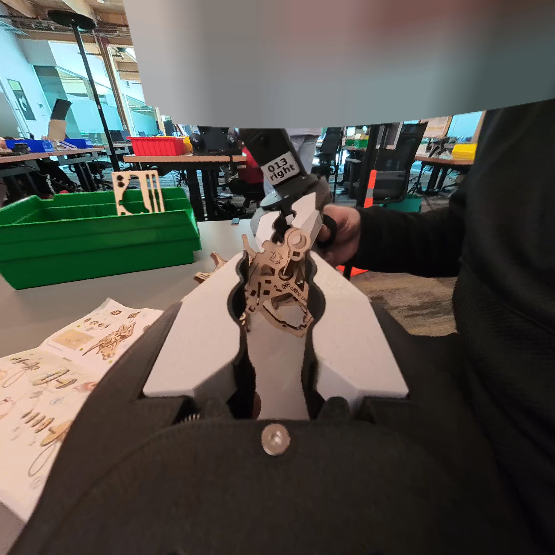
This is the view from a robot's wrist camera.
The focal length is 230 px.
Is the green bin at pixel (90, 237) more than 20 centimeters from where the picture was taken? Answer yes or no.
Yes.
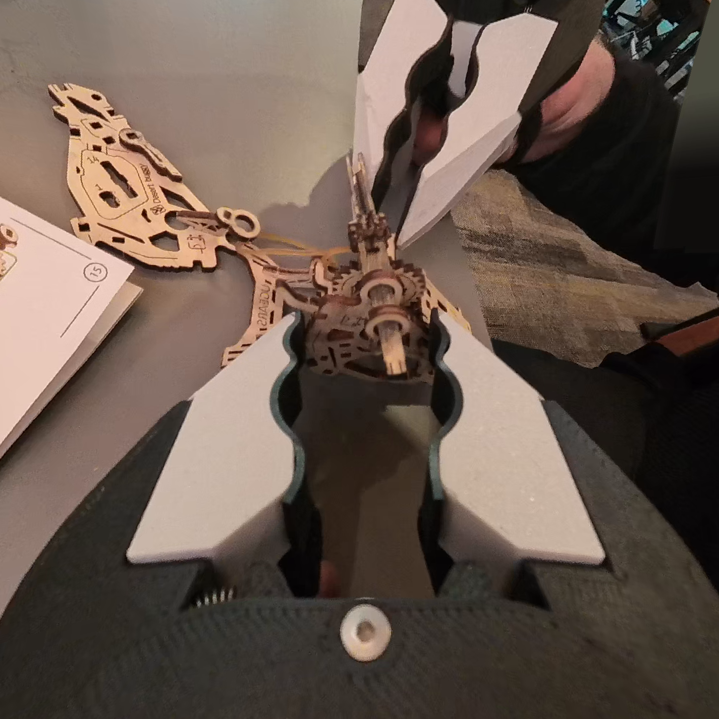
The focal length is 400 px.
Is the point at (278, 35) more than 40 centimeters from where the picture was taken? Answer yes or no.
No.
